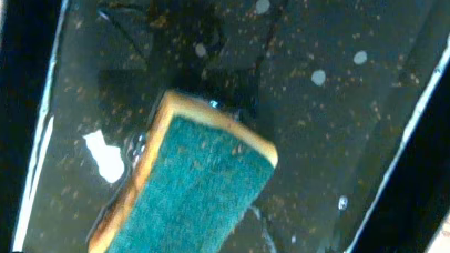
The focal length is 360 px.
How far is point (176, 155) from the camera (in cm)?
14.5
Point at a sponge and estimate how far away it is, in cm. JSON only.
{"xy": [186, 205], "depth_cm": 15.3}
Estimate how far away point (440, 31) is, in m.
0.167
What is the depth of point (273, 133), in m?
0.176
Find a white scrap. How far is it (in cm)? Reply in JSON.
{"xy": [105, 155], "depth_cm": 17.4}
